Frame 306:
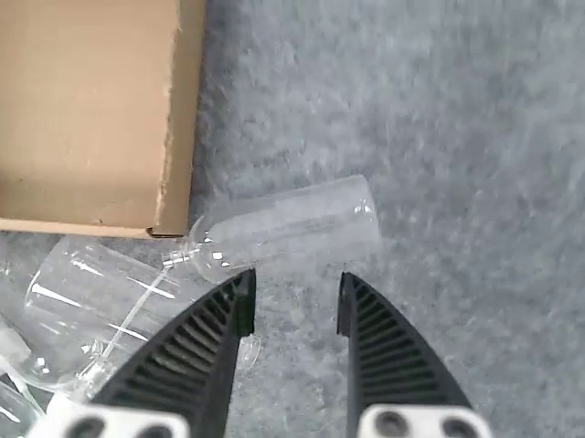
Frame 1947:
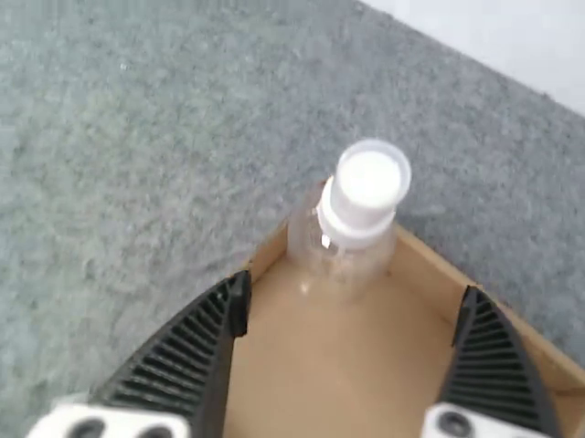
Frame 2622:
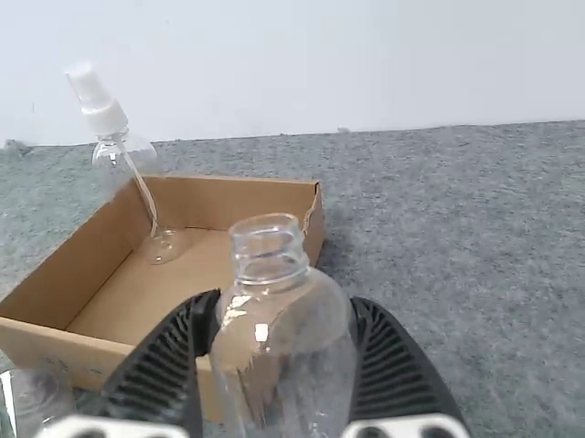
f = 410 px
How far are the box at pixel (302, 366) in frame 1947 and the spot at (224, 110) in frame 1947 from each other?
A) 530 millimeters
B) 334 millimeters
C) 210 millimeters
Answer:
C
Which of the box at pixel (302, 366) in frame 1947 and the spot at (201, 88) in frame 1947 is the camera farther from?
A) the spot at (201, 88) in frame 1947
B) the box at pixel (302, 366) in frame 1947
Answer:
A
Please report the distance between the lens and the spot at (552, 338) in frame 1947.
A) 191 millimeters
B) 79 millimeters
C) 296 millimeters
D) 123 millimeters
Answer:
C
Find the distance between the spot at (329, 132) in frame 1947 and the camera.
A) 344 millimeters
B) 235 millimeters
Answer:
A
